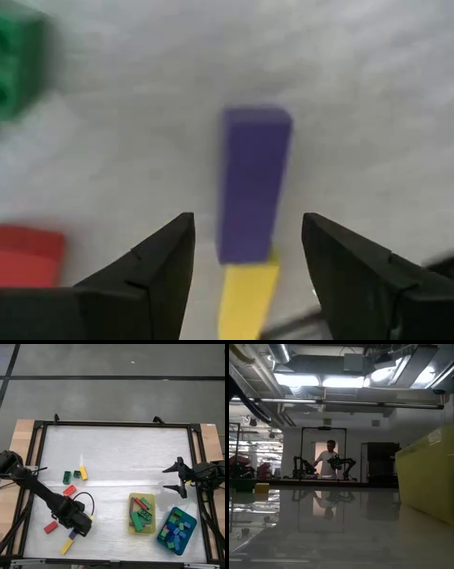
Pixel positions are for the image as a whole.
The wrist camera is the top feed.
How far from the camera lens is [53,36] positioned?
104 mm

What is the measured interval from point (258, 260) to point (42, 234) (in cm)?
10.8

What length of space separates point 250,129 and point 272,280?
0.096 metres

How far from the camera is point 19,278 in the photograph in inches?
5.42

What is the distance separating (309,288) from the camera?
210 millimetres

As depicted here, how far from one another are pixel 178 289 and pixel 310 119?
94mm

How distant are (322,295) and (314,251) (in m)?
0.012

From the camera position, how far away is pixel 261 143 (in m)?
0.119

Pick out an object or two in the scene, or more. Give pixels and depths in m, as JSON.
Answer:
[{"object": "purple block", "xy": [252, 181], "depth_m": 0.128}]

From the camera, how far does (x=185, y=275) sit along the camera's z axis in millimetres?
87

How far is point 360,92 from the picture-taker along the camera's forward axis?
135 millimetres

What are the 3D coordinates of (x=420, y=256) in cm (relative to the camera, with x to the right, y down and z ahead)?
(12.8, 5.7, 20.7)

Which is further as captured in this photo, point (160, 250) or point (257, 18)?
point (257, 18)

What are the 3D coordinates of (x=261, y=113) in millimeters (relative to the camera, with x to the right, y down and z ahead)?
(14, -23, 125)

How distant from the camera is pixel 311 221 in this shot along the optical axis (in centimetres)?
9.5

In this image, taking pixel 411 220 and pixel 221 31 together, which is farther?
pixel 411 220

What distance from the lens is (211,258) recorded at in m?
0.178

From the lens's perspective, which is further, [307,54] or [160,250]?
[307,54]
